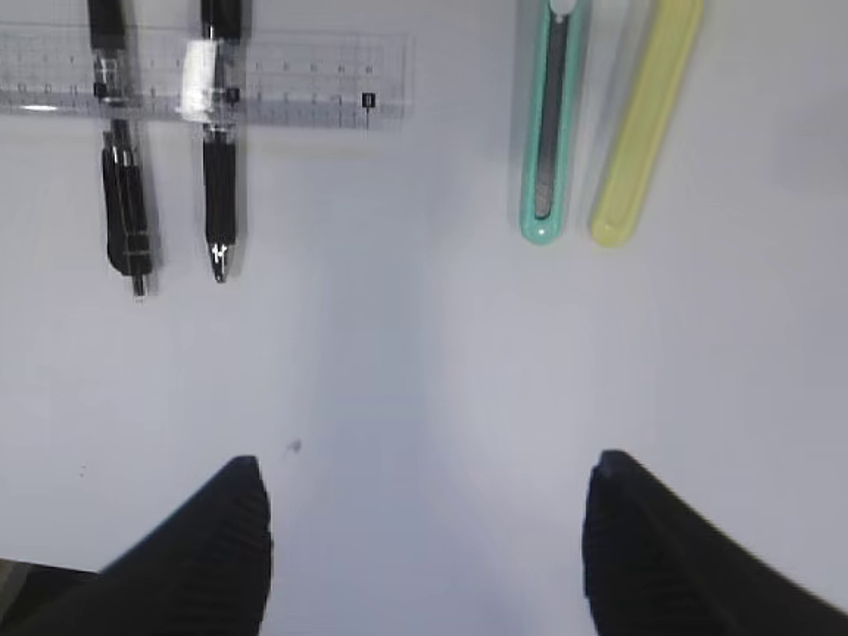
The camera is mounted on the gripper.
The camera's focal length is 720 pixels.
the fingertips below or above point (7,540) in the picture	above
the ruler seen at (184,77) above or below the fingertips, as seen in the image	above
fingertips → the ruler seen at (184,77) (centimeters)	21.3
